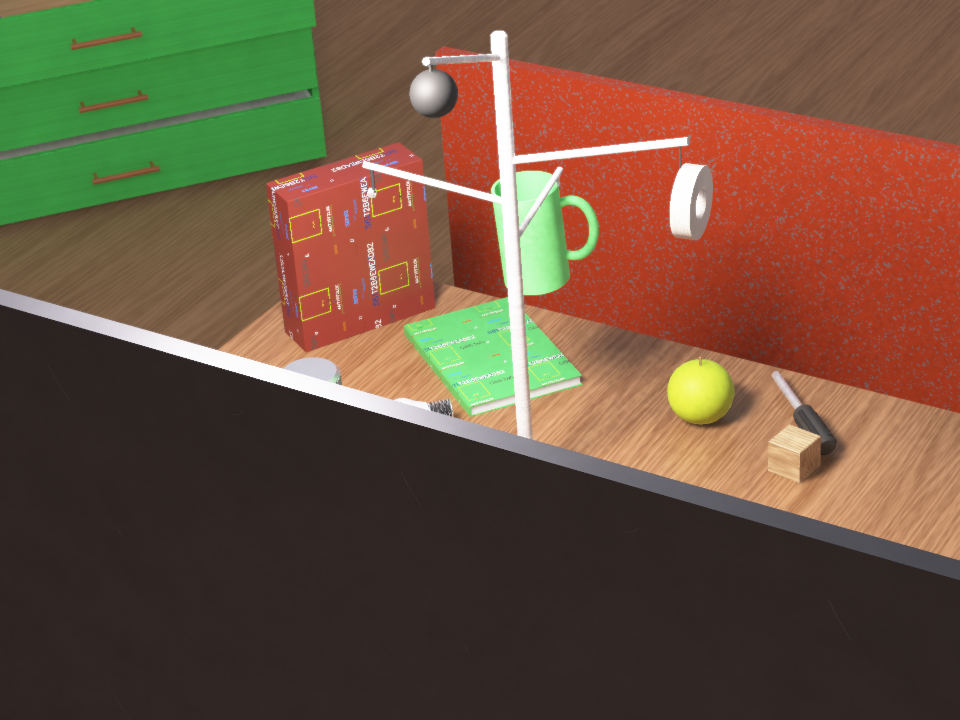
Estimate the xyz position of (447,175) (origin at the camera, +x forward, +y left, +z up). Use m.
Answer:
(3.037, 0.044, 0.249)

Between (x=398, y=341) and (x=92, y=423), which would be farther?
(x=398, y=341)

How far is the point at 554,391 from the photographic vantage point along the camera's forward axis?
2528mm

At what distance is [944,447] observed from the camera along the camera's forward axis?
2387 mm

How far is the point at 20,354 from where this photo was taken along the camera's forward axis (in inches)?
73.98

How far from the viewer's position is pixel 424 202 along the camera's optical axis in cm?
262.7

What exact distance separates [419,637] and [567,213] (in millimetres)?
1255

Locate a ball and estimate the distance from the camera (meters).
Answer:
(433, 93), 1.959 meters

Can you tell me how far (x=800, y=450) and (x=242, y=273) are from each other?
1.965 metres

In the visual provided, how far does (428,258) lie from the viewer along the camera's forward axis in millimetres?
2665

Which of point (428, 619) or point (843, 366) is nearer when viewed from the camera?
point (428, 619)

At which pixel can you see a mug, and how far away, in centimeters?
(543, 233), 231.7 centimeters

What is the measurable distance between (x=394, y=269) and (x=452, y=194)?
42.3 cm

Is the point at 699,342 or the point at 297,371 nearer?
the point at 297,371

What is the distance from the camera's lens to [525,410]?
2.316 meters

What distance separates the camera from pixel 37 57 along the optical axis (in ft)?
13.569

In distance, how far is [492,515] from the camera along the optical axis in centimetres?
167.2

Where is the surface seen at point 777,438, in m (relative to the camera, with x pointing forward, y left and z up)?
(2.352, -0.311, -0.082)

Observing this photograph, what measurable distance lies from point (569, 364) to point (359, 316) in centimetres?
26.9
